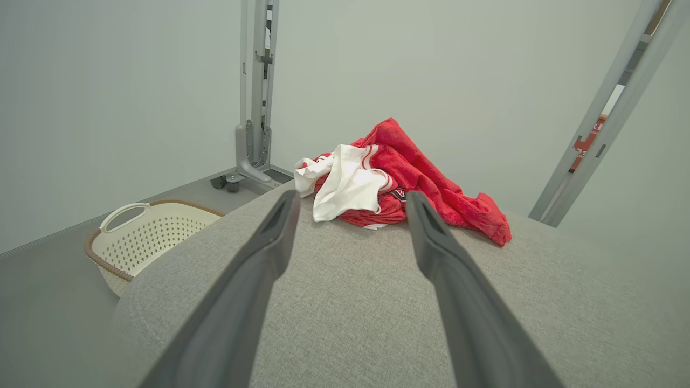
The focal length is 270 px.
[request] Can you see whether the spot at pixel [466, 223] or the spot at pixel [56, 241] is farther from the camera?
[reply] the spot at pixel [56, 241]
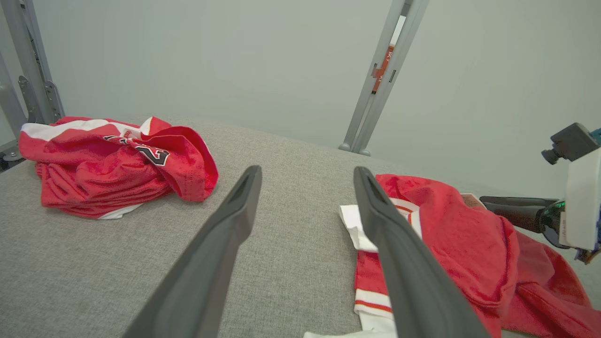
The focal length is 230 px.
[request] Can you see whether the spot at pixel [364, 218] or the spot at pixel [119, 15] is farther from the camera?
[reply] the spot at pixel [119, 15]
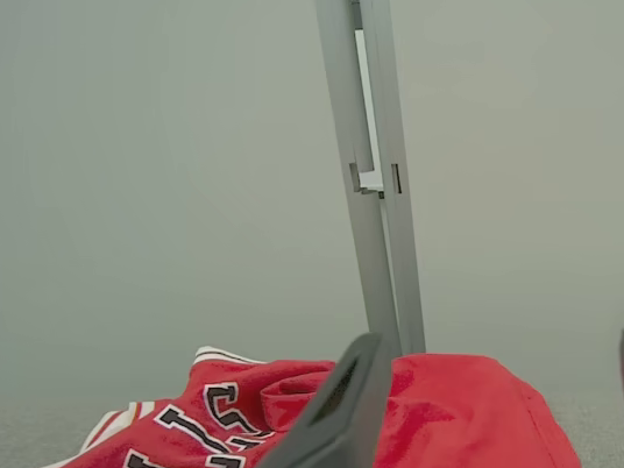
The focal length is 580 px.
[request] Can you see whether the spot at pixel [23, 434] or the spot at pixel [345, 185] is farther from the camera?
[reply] the spot at pixel [345, 185]
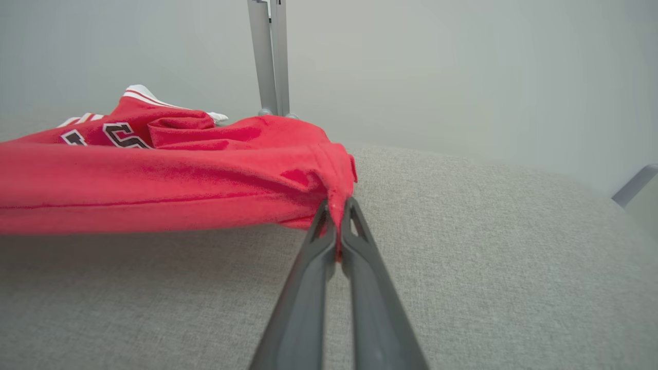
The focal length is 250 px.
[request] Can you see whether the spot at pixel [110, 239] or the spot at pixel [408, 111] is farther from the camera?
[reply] the spot at pixel [408, 111]
